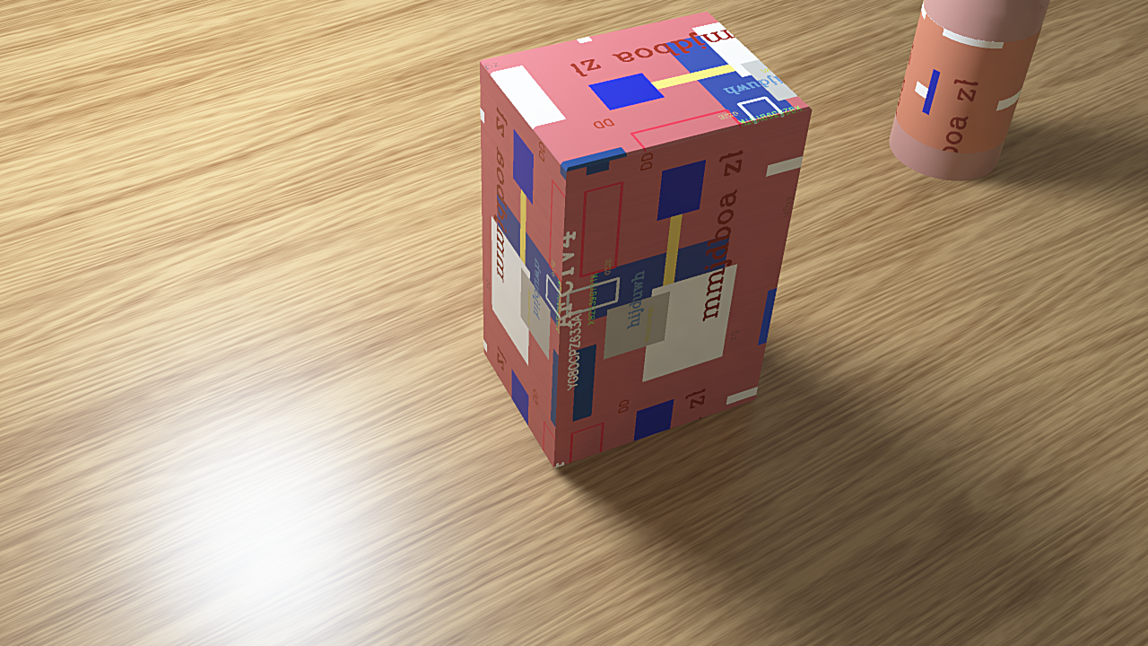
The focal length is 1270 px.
**Tell me which of point (486,296) and the box at (633,228) is more distant from the lens. Use a full sentence.**
Of point (486,296) and the box at (633,228), the more remote from the camera is point (486,296).

**Report the depth value at point (912,142). In mm, please. A rough figure will do. Use a full sentence.**
Seen from the camera, point (912,142) lies at a depth of 565 mm.

**From the box at (633,228), how far is point (553,109) in mm? A rough figure will do. Use a full sentence.**
The Euclidean distance from the box at (633,228) to point (553,109) measures 42 mm.

**Which is closer to where the photo was taken from, point (174,193) or point (616,293)? Use a full sentence.**
Of point (174,193) and point (616,293), the shallower in depth is point (616,293).

**Is point (672,50) nearer than 860 mm to the camera or not? (yes/no)**
yes

**From the viewpoint of this shot, is point (553,109) under 210 mm away? (yes/no)**
no

**What's the 3D distance point (174,193) to point (912,142) in mm? A rough figure will do. Use a full sentence.**
The direct distance between point (174,193) and point (912,142) works out to 322 mm.

